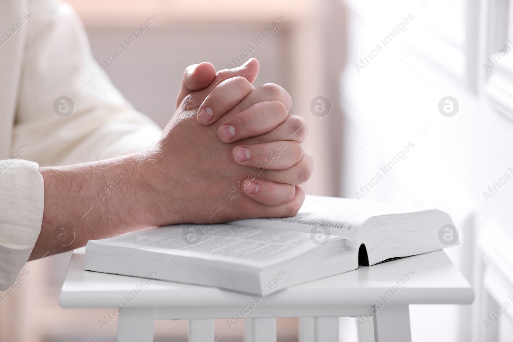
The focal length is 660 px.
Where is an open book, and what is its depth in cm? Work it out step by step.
Location: (274, 246)
Opposite edges: (84, 264), (453, 229)
Apparent size = √((453 − 84)² + (264 − 229)²) = 371 px
True size ≈ 27.0 cm
Depth = focal length × true size ÷ apparent size = 660 × 27.0 ÷ 371 = 48.0 cm
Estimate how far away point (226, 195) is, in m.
0.559
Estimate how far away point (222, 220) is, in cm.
56.2
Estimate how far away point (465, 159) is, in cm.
68.0
